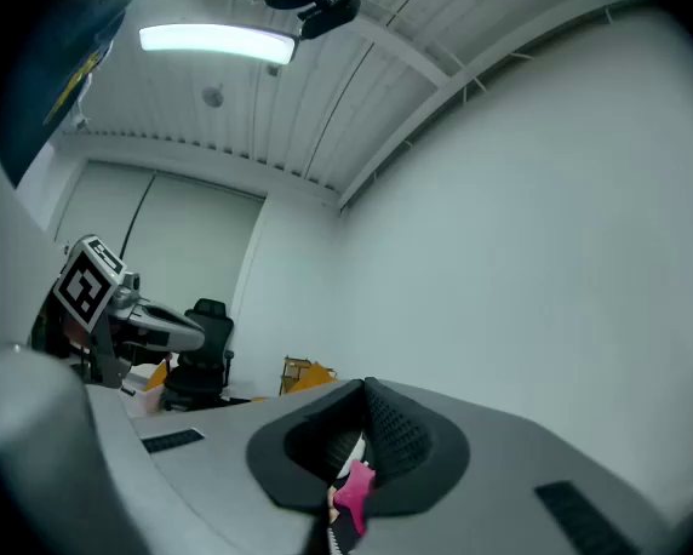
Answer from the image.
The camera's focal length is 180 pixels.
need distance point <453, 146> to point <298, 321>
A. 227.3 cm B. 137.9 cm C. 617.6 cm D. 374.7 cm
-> A. 227.3 cm
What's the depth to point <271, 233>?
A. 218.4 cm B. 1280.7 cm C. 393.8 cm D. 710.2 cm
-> A. 218.4 cm
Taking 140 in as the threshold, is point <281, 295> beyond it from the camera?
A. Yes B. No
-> B. No
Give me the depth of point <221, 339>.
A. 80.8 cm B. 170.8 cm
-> B. 170.8 cm
